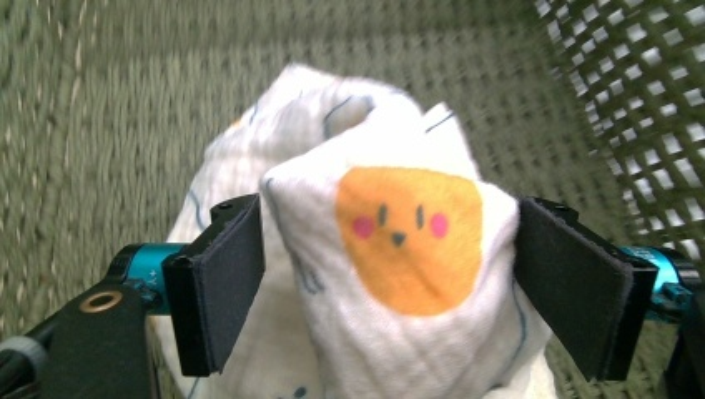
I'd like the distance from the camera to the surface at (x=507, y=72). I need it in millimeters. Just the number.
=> 191
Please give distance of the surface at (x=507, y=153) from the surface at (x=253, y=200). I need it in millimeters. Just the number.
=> 129
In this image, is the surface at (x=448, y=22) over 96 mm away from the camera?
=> yes
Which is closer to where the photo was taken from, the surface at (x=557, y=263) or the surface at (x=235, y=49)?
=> surface at (x=557, y=263)
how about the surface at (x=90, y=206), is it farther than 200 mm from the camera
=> no
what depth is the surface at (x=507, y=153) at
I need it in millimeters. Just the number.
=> 174
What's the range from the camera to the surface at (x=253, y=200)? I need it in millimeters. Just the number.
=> 100
